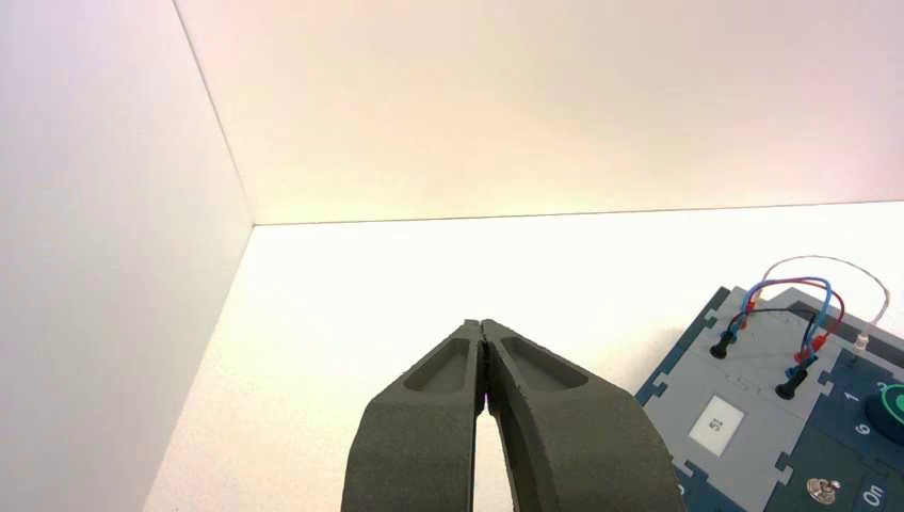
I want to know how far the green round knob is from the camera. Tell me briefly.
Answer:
Looks like 35.4 cm.
